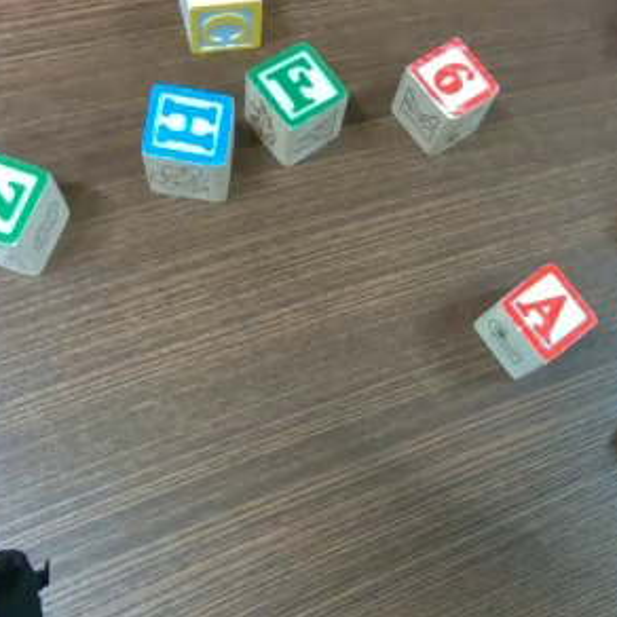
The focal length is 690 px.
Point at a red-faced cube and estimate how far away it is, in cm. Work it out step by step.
Position in the image: (446, 89)
Edge pixels: (404, 128), (481, 65)
Size in the image = √((481 − 404)² + (128 − 65)²) = 99 px
Actual size ≈ 4.0 cm
Depth = focal length × actual size / size in the image = 690 × 4.0 / 99 = 27.9 cm
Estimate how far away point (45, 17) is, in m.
0.279
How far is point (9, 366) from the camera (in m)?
0.242
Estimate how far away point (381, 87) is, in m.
0.302
